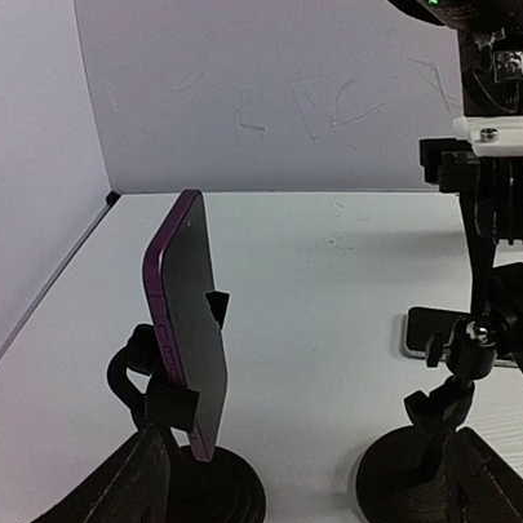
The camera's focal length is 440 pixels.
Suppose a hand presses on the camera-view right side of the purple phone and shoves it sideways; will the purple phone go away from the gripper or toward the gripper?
away from the gripper
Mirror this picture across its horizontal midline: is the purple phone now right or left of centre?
left
